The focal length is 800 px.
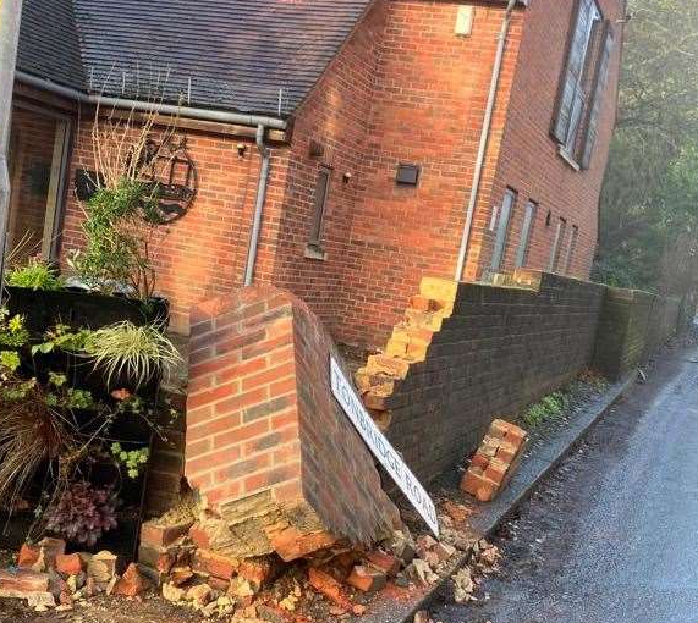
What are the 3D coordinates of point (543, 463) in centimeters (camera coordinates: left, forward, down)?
(-188, 783, 148)

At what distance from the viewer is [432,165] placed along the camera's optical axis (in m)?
11.3

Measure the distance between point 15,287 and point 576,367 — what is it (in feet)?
37.1

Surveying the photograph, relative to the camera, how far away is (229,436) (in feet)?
11.9

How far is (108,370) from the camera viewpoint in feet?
12.6

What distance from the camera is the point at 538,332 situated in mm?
9530

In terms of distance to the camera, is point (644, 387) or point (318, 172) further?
point (644, 387)

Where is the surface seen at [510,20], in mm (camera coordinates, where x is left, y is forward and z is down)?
(-2160, 10868, -3910)

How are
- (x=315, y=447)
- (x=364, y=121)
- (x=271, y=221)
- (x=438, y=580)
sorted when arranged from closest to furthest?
(x=315, y=447), (x=438, y=580), (x=271, y=221), (x=364, y=121)

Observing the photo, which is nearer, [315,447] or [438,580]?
[315,447]

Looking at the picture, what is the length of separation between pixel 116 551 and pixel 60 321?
3.78ft

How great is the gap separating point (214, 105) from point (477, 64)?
3981 millimetres

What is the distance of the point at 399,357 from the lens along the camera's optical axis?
552cm

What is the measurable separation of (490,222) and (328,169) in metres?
2.52

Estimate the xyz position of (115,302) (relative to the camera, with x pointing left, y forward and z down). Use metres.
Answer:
(1.17, 3.97, -0.05)

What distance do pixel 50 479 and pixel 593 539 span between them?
4.16m

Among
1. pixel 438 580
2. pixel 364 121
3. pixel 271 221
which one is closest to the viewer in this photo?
pixel 438 580

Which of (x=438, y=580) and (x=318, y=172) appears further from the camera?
(x=318, y=172)

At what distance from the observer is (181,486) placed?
3.90 meters

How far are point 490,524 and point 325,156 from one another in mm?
5977

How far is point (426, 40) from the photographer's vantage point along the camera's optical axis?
11.2 metres

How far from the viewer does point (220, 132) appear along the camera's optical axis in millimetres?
9170

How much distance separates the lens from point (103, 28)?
10538mm
